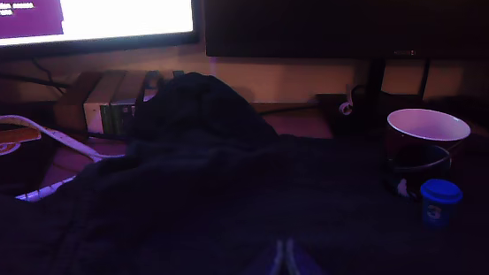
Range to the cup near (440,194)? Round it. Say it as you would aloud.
Fourteen inches
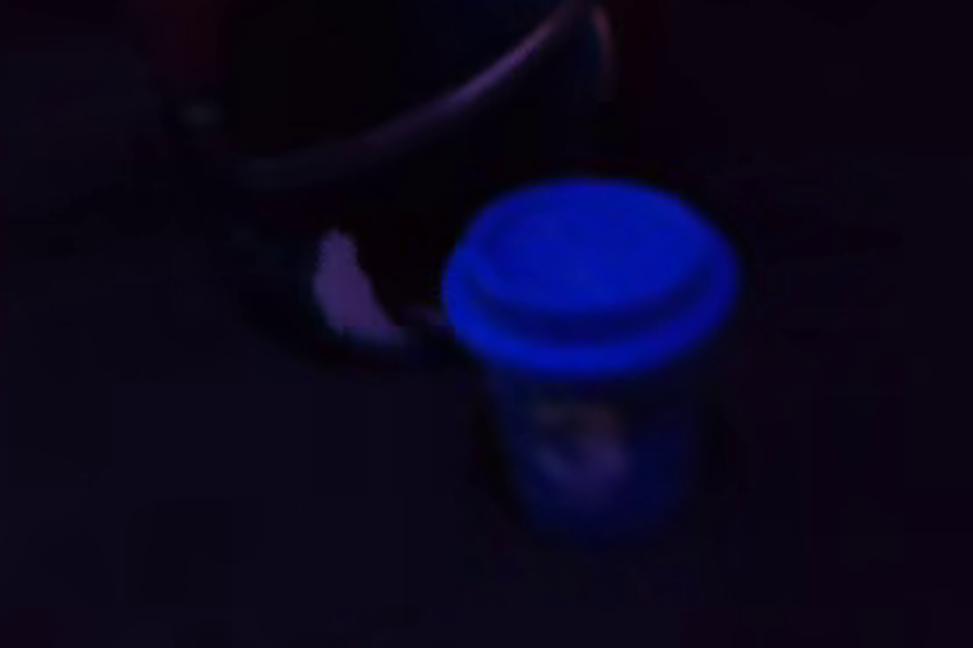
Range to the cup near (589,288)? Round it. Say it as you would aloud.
Seven inches
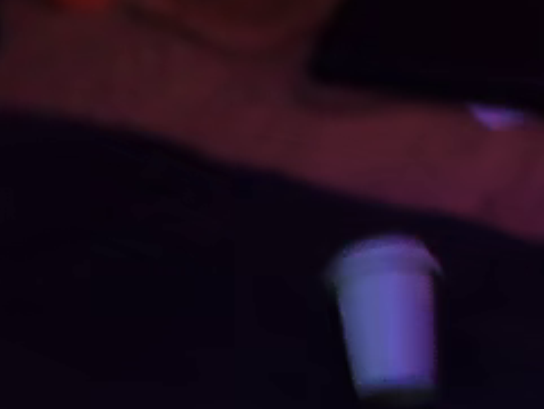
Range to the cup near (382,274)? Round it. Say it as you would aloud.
Twelve inches
